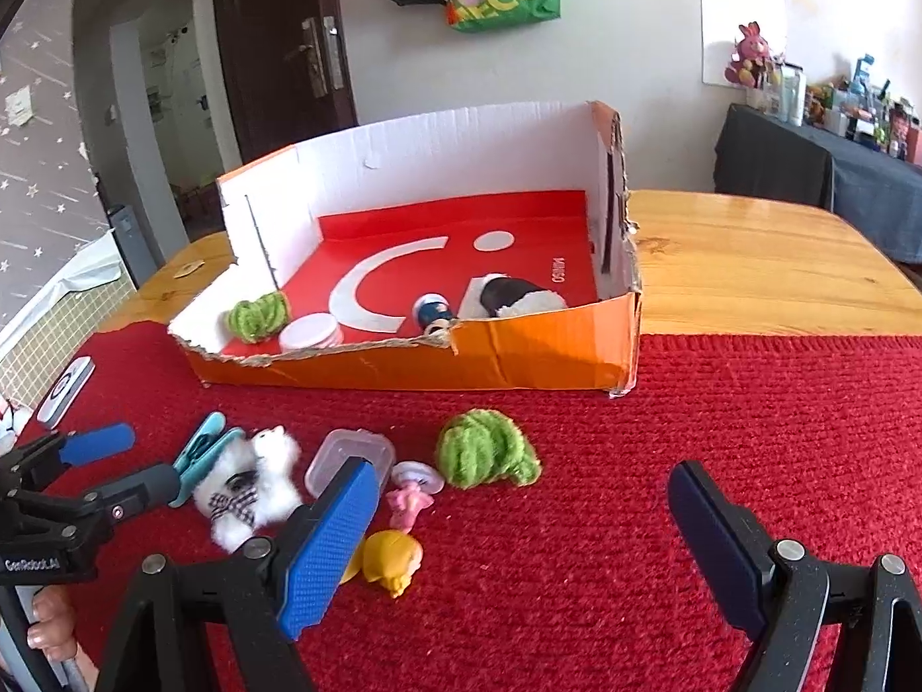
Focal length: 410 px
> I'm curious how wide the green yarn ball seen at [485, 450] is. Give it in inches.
I'd put it at 1.4 inches.
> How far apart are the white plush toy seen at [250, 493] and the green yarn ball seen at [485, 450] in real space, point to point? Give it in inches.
approx 4.1 inches
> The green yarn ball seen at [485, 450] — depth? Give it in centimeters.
That's 14.5 centimeters.
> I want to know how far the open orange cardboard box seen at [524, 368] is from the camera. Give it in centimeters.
17.6 centimeters or so.
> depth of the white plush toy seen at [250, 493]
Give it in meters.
Roughly 0.137 meters.
